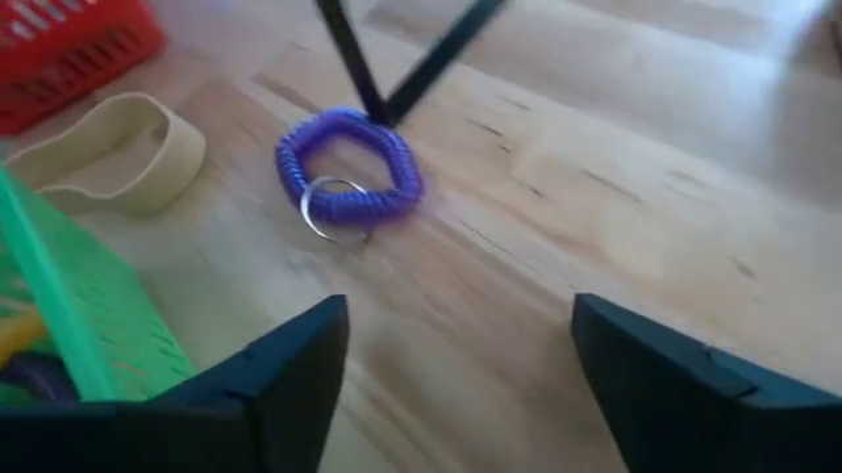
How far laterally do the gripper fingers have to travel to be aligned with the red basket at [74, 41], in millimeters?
left by 160
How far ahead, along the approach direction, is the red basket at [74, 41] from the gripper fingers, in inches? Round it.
4
